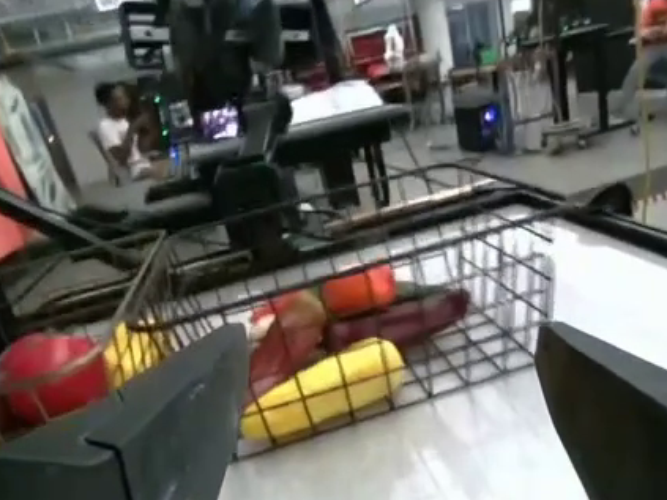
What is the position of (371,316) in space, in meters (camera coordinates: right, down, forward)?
(0.033, 0.057, 0.438)

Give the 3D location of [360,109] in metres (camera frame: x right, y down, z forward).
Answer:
(0.063, -0.324, 1.196)

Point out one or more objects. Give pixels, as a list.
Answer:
- baskets [465, 291]

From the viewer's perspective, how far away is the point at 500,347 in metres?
0.43

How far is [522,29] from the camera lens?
15.490 feet

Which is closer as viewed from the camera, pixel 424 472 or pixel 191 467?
pixel 191 467

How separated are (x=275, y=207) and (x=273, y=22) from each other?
0.24 meters

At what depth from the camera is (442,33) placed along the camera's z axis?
4.92 m

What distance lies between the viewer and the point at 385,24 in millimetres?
4944

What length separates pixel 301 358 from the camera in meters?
0.42

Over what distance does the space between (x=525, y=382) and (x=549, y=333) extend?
0.31 meters

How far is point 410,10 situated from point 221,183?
4840 millimetres

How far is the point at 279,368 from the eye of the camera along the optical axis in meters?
0.41

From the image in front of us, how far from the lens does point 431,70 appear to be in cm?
502.3

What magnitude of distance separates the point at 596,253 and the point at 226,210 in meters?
0.45

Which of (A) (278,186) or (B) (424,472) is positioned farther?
(A) (278,186)

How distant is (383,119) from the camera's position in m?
1.18

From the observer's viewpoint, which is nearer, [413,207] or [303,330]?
[303,330]
